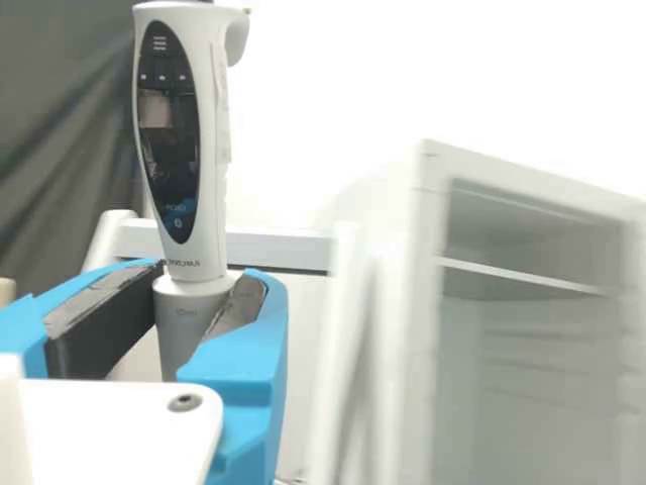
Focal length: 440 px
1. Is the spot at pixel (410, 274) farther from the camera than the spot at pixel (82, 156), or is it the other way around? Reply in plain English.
Of the spot at pixel (410, 274) and the spot at pixel (82, 156), the one with the larger depth is the spot at pixel (82, 156).
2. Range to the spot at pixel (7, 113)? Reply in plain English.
The estimated depth of the spot at pixel (7, 113) from the camera is 43.4 inches.
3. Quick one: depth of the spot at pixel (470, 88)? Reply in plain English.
From the viewpoint of this photo, the spot at pixel (470, 88) is 31.3 inches away.
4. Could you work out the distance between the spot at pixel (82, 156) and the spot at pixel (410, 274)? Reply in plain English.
The spot at pixel (82, 156) and the spot at pixel (410, 274) are 46.0 inches apart.
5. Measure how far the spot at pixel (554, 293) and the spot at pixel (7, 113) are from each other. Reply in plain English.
A straight line from the spot at pixel (554, 293) to the spot at pixel (7, 113) would be 49.9 inches long.
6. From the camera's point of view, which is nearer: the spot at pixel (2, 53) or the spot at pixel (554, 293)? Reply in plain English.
Of the two, the spot at pixel (2, 53) and the spot at pixel (554, 293), the one nearest the camera is the spot at pixel (554, 293).
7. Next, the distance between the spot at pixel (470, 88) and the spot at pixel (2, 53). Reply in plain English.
The direct distance between the spot at pixel (470, 88) and the spot at pixel (2, 53) works out to 43.7 inches.
